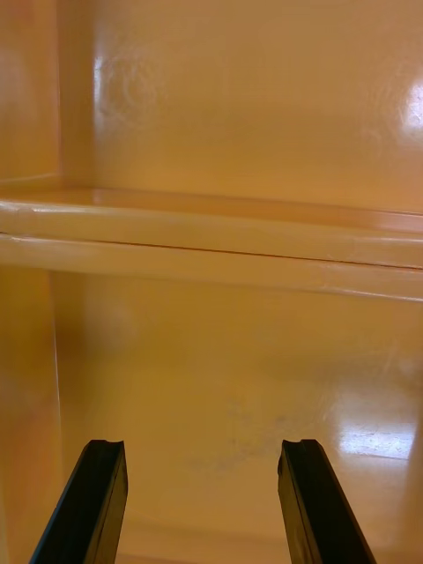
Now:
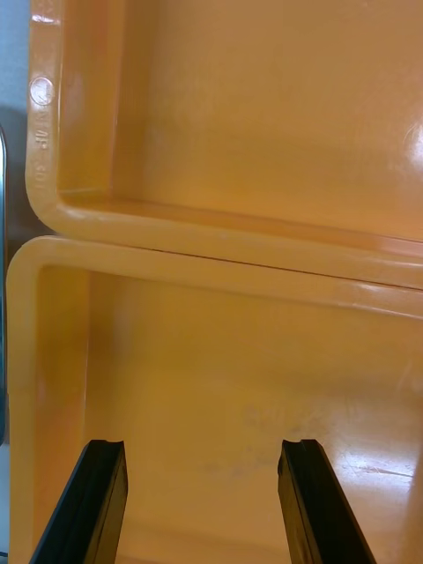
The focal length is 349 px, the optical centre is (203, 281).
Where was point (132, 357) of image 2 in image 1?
[103, 354]
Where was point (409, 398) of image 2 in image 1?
[398, 380]
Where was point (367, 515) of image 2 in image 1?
[360, 500]
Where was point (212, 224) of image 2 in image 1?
[163, 207]
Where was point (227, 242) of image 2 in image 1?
[178, 227]
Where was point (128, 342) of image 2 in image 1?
[97, 339]
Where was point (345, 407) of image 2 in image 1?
[331, 393]
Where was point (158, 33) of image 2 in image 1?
out of view
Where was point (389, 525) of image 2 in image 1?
[384, 508]
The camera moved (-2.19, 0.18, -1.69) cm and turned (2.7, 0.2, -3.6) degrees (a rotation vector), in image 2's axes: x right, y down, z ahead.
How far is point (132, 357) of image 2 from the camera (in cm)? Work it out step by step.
In image 1: (103, 354)
Lens distortion: small
With the camera's turn undone = (103, 354) rotated by (-2.7, -0.2, 3.6) degrees = (96, 365)
Disparity in x = 96 - 132 = -36 px
Pixels from centre = 96 - 203 = -107 px
Depth = (focal length * move right - pixels from centre * move ahead) / disparity = (349 * (-2.19) - (-107) * (-1.69)) / (-36) = (-764.31 - 180.83) / (-36) = -945.14 / (-36) = 26.3 cm
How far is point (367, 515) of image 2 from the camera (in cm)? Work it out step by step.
In image 1: (360, 500)
Lens distortion: too large to triangulate
Depth by eye: about 27.6 cm
